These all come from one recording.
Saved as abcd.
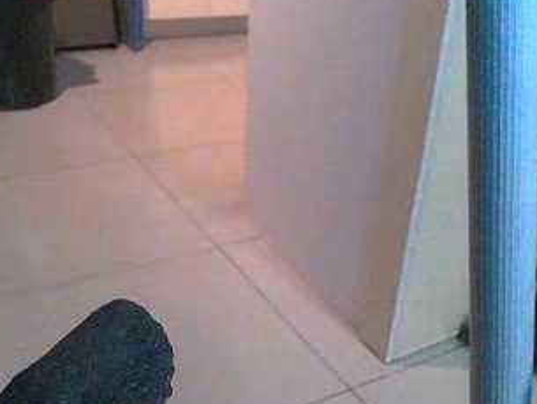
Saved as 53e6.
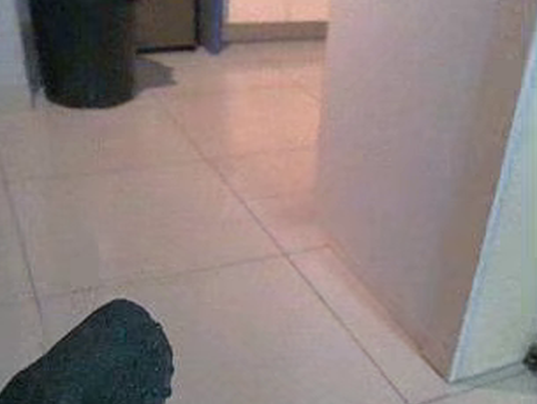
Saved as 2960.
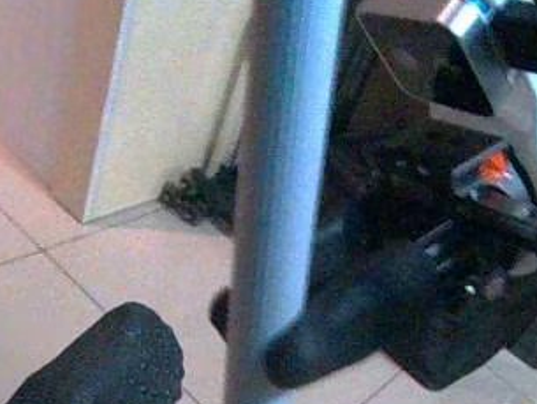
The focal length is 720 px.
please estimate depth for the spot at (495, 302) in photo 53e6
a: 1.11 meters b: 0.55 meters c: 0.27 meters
a

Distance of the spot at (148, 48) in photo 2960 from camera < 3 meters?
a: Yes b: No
a

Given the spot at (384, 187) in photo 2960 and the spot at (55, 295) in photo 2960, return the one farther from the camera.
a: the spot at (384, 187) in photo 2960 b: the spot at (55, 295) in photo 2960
b

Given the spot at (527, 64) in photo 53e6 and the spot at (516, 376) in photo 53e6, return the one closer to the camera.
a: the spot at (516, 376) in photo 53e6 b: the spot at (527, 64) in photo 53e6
b

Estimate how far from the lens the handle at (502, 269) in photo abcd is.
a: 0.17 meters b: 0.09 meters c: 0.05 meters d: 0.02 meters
a

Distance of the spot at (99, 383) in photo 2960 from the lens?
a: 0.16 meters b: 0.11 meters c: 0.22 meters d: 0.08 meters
d

